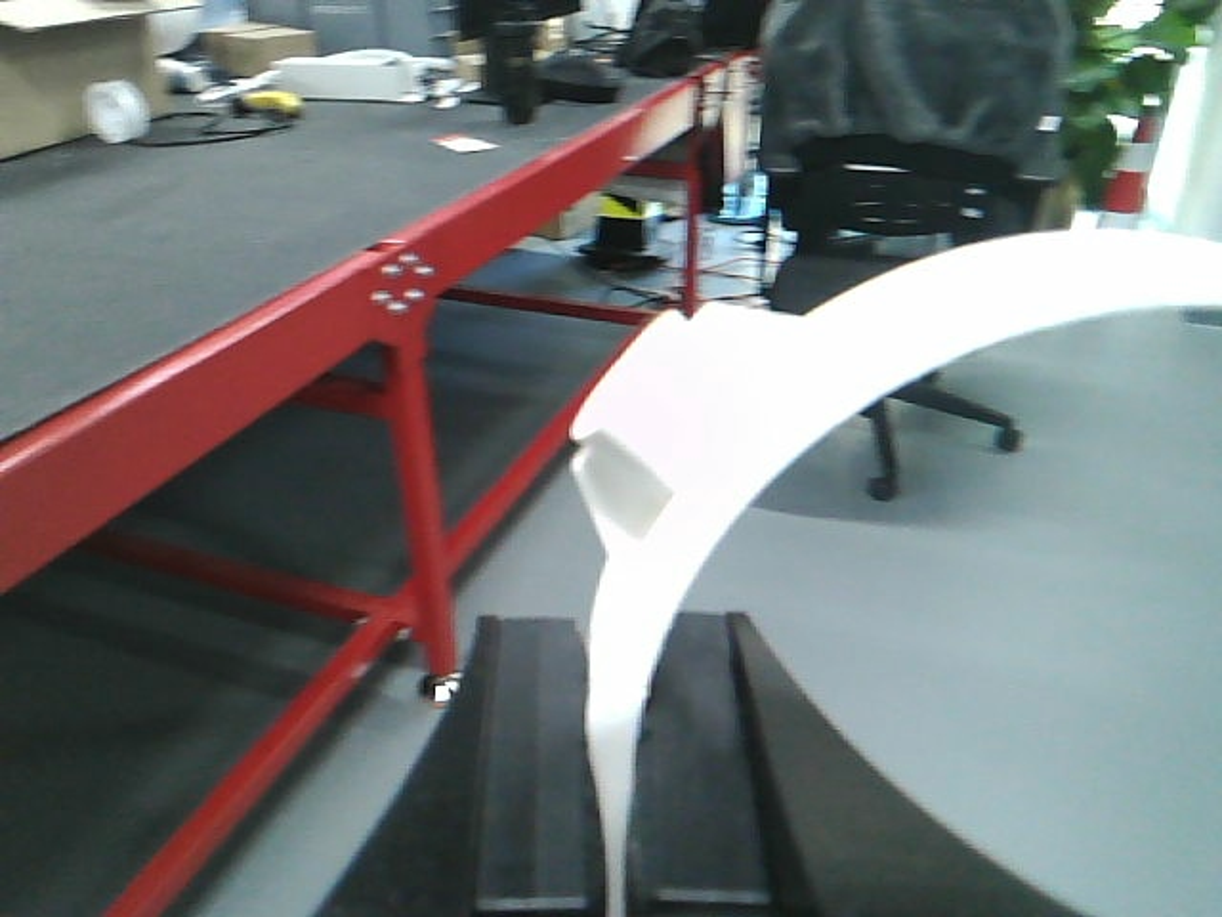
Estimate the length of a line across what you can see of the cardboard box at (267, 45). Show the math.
Physical span: about 24.7 cm
Endpoints: (208, 57), (313, 36)
Span in the image = sqrt((313 - 208)^2 + (57 - 36)^2) = 107 px
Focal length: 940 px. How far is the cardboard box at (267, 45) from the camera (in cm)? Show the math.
Depth = focal length * physical span / span in the image = 940 * 24.7 / 107 = 217.0 cm
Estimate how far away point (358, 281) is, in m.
1.131
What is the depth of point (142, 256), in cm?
115.0
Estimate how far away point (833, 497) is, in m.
1.983
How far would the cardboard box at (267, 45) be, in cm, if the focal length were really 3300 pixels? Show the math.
Depth = focal length * physical span / span in the image = 3300 * 24.7 / 107 = 761.8 cm
